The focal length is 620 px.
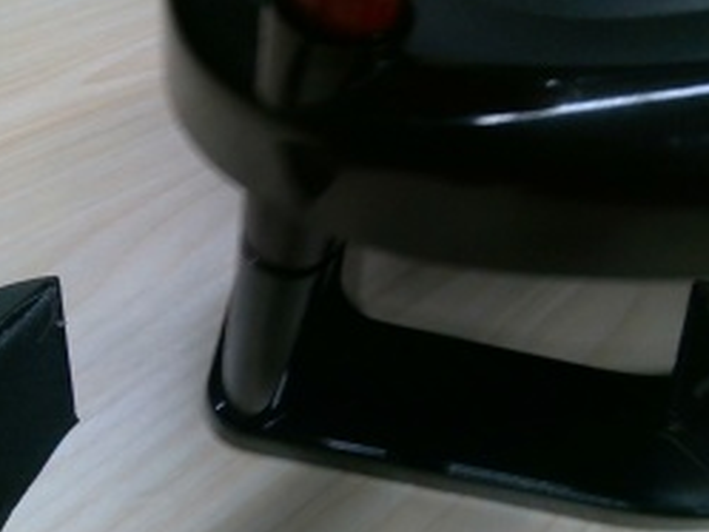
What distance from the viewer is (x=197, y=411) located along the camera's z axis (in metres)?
0.16

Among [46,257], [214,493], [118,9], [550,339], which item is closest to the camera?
[214,493]

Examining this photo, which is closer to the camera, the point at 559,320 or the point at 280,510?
the point at 280,510

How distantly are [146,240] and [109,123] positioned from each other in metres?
0.05

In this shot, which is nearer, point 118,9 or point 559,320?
point 559,320

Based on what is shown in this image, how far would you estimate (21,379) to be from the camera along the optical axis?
0.237ft

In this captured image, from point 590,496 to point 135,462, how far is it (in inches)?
4.51

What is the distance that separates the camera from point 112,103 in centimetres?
20.9

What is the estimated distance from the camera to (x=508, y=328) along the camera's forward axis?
0.628 feet

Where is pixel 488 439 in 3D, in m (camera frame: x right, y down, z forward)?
(0.034, 0.045, 0.162)

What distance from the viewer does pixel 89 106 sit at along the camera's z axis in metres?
0.21

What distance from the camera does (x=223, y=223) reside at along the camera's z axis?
0.627 ft

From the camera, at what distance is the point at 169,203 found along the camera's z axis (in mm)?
191

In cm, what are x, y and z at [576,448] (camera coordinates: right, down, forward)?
(5.8, 4.8, 16.6)

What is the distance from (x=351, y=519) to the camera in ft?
0.49

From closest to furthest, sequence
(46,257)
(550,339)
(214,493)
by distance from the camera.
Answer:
1. (214,493)
2. (46,257)
3. (550,339)

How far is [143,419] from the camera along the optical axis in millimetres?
153

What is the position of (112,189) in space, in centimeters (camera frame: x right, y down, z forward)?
(-7.6, -2.4, 19.0)

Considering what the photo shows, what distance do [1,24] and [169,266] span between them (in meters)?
0.12

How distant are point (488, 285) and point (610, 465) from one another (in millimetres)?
62

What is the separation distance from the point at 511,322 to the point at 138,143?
134 millimetres

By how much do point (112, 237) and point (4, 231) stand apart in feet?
0.10
